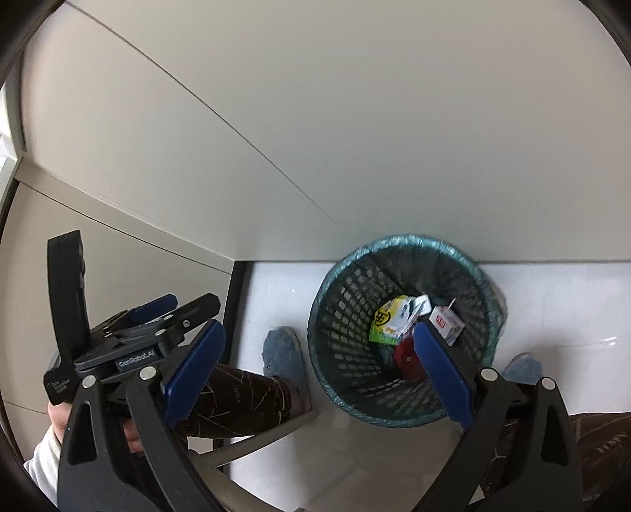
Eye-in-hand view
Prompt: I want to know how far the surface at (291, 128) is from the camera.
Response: roughly 17.5 centimetres

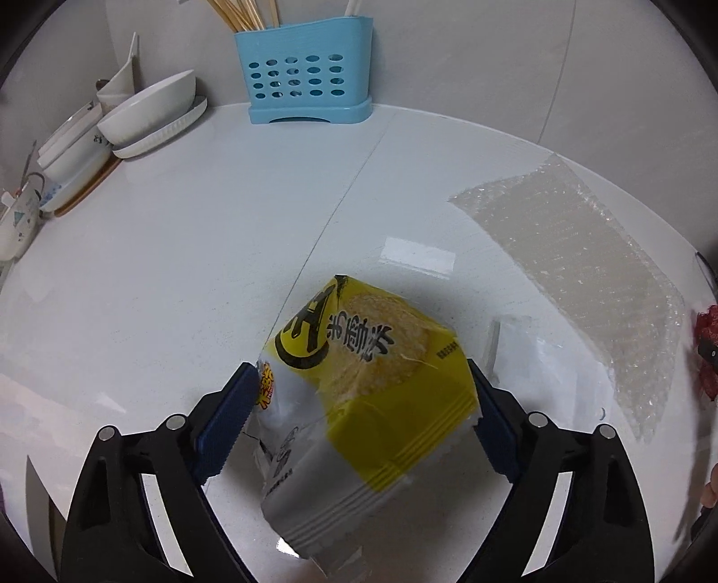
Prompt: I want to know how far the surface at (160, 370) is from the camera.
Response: roughly 12.6 centimetres

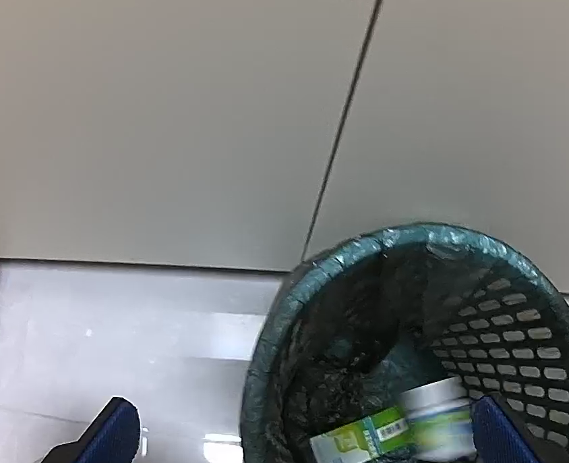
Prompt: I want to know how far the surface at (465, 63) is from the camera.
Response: roughly 15.8 centimetres

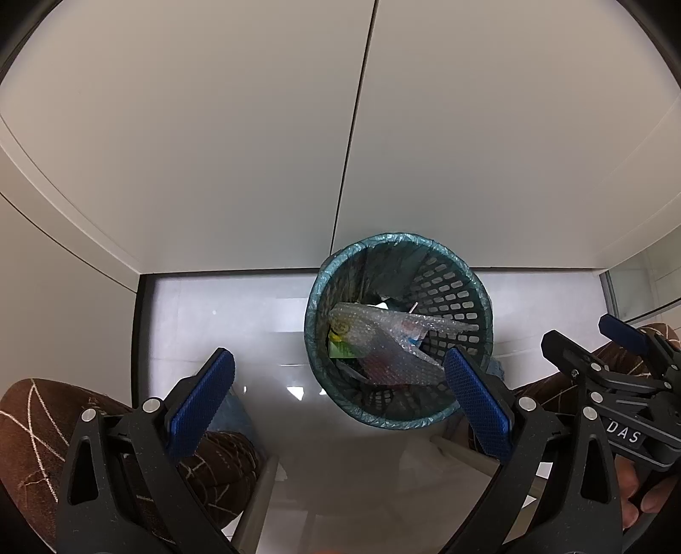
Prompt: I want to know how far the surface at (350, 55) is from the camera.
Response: roughly 13.2 centimetres

